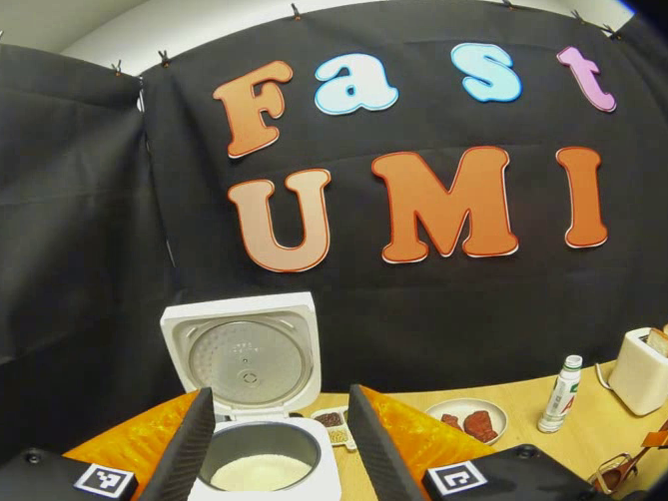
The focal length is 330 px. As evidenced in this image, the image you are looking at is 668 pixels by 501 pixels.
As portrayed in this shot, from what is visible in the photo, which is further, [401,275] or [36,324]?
[401,275]

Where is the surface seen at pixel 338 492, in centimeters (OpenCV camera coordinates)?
(2.5, 33.3, 28.5)

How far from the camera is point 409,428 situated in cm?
10.2

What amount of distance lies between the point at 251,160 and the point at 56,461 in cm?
95.5

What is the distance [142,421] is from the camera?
9.2 cm

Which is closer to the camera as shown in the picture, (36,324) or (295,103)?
(36,324)

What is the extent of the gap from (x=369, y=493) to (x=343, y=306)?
585 mm

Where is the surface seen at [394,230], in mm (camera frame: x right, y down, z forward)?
(156, -59, 800)

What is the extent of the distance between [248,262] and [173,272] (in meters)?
0.31

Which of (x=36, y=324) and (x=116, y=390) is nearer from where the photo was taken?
(x=36, y=324)

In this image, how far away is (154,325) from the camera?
877 mm

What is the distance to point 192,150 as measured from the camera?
0.96 meters

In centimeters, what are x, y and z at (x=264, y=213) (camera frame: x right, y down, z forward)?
(-20.3, -12.7, 91.5)

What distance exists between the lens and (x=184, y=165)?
3.177 feet

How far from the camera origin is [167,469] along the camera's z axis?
0.216ft

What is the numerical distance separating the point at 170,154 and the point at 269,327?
0.89m

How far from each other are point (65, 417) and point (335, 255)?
870 millimetres

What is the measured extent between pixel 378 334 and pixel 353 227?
34.0 cm

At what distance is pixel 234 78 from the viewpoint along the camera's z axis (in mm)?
878

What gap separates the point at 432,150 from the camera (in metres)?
0.75

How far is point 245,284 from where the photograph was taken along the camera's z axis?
0.98 m
